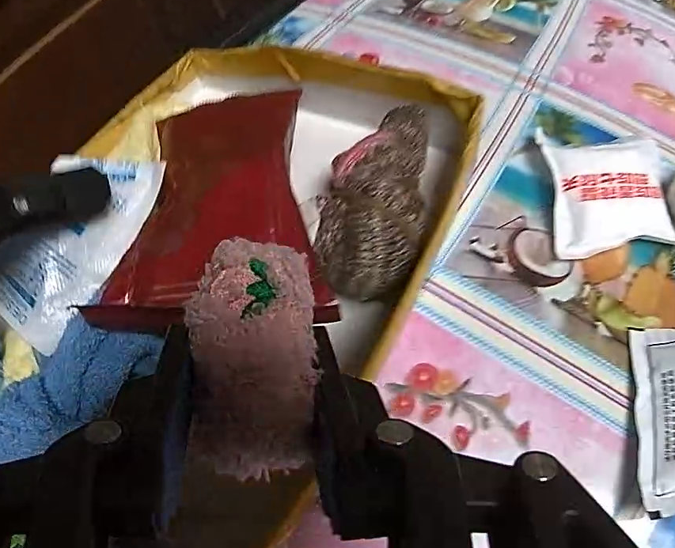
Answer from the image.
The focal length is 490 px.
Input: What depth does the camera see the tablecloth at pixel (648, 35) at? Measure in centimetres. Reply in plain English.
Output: From where the picture was taken, the tablecloth at pixel (648, 35) is about 27.6 cm away.
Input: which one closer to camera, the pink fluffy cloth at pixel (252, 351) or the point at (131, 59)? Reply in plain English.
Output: In the depth comparison of the pink fluffy cloth at pixel (252, 351) and the point at (131, 59), the closer one is the pink fluffy cloth at pixel (252, 351).
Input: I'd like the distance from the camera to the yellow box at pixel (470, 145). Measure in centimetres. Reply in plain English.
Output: The yellow box at pixel (470, 145) is at a depth of 19.2 cm.
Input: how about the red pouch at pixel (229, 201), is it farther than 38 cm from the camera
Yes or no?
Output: No
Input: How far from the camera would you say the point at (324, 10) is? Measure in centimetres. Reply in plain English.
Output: The point at (324, 10) lies at roughly 32.4 cm from the camera.
